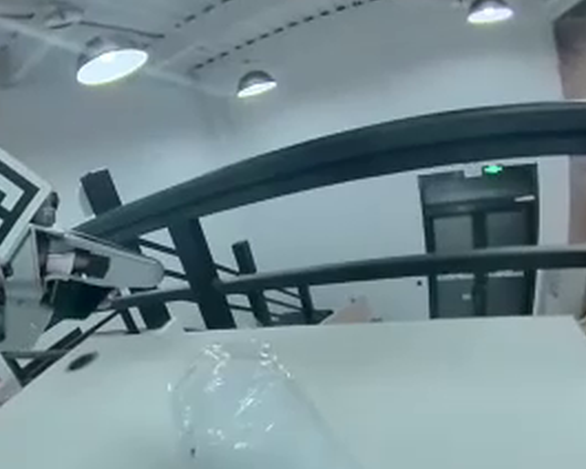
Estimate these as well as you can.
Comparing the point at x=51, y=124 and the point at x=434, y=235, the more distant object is the point at x=434, y=235.
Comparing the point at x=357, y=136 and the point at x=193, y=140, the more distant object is the point at x=193, y=140.
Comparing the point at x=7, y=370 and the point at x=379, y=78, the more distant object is the point at x=379, y=78.
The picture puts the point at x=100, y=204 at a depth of 7.2 ft.
